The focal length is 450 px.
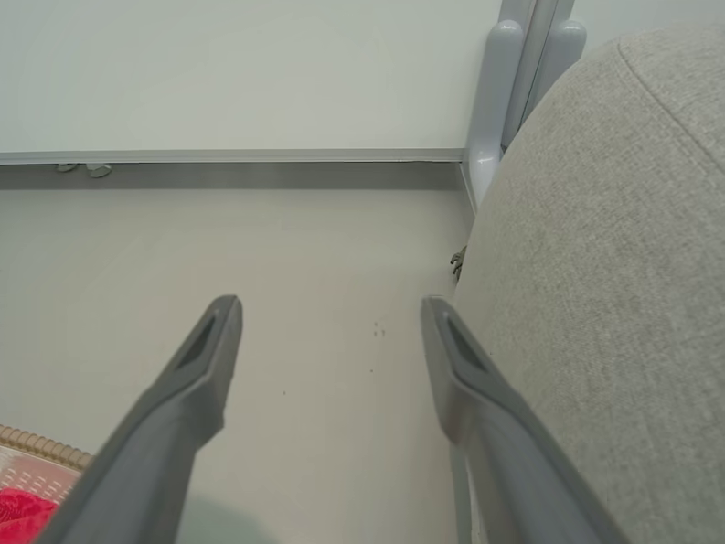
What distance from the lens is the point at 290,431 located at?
0.42 meters

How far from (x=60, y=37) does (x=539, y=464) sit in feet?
2.13

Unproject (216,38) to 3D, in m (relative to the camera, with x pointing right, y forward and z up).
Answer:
(-0.169, 0.503, 0.271)

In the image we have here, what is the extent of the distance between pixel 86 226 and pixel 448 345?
0.67 metres

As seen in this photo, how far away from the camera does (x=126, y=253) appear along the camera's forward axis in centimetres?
57.2

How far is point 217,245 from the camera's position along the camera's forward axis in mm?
584

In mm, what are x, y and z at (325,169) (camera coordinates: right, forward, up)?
(-57, 704, 160)

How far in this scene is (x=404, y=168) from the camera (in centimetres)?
70.9

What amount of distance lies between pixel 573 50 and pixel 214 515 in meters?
0.59

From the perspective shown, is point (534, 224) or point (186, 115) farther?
point (186, 115)

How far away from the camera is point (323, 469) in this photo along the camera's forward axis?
39.5 cm

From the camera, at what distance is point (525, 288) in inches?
8.61

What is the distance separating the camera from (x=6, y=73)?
51.7 centimetres

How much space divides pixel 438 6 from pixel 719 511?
0.51 metres

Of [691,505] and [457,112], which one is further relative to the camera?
[457,112]

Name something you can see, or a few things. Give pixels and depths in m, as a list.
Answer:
- seat [690,312]: 0.138 m

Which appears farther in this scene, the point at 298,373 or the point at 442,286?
the point at 442,286

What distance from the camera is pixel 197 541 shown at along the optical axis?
35.1 cm
